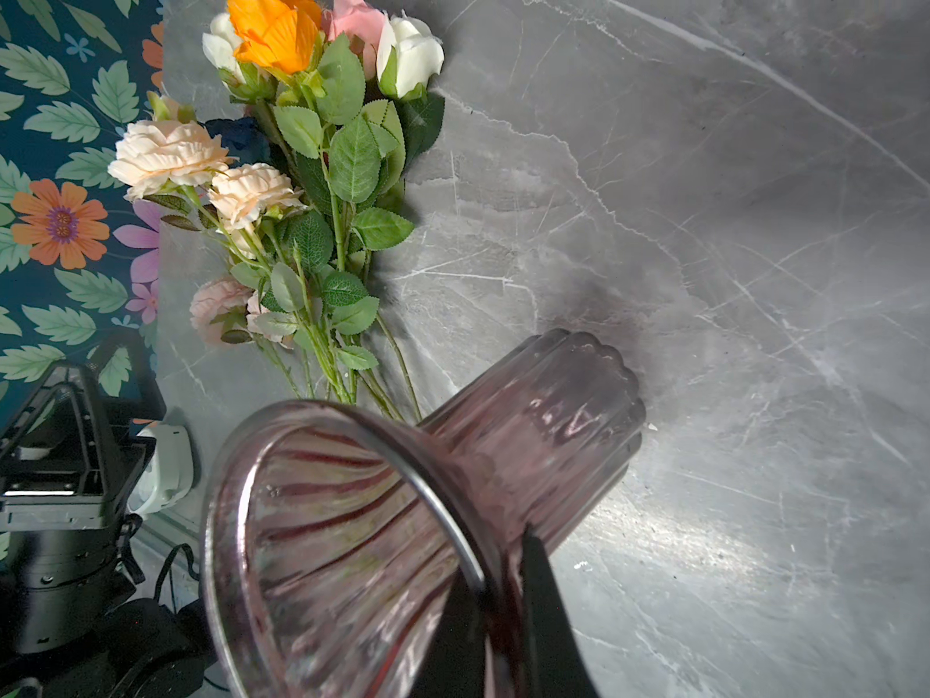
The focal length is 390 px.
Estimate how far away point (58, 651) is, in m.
0.276
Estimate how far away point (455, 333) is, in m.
0.335
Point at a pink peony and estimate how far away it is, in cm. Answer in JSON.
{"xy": [223, 294], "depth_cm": 39.6}
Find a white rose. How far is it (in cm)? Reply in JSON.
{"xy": [409, 45], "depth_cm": 29.7}
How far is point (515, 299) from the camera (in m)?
0.310
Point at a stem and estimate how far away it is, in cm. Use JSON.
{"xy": [382, 323], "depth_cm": 35.2}
